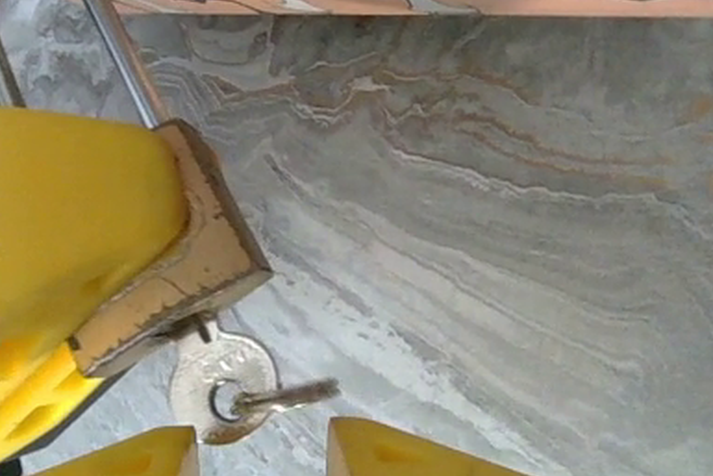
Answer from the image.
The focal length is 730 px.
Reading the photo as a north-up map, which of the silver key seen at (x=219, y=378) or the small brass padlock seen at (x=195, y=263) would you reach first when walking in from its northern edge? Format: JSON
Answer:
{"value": "the small brass padlock"}
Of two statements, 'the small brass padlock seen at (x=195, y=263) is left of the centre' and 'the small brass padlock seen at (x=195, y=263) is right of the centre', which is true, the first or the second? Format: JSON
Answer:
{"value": "the first"}
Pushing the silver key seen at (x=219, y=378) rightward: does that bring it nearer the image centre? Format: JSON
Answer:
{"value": "yes"}
